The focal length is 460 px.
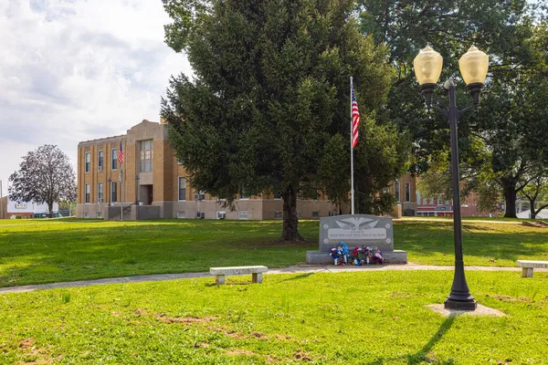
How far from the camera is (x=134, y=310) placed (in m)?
6.55

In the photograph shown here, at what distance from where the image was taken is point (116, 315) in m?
6.25

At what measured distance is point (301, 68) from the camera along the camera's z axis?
16.5 meters

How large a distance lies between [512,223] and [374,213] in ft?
61.4

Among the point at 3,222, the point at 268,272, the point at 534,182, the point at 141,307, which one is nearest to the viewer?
the point at 141,307

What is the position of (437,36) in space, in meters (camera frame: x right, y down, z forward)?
(9.82, -8.78, 27.70)

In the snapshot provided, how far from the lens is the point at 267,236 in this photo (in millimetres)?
20625

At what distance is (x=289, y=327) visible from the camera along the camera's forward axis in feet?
18.7

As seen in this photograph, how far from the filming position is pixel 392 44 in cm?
2689

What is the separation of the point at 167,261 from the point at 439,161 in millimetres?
25952

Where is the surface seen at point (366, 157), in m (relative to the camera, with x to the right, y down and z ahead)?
(3.36, -0.91, 16.67)

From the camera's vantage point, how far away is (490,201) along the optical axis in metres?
55.3

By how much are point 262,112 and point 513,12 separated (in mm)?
19385

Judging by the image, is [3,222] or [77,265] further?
[3,222]

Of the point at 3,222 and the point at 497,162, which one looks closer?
the point at 497,162

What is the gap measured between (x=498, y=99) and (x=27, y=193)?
70934 mm

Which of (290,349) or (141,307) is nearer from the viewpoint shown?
(290,349)

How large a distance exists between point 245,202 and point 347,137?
24.2m

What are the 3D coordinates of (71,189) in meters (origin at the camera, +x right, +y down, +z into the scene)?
(-33.63, 1.14, 76.44)

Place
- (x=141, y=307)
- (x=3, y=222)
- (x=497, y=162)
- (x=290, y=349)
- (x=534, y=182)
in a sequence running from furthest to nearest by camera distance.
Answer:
1. (x=534, y=182)
2. (x=3, y=222)
3. (x=497, y=162)
4. (x=141, y=307)
5. (x=290, y=349)

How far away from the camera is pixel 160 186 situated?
152 ft

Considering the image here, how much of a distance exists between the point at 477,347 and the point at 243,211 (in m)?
35.8

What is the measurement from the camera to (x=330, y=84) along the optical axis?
56.1ft
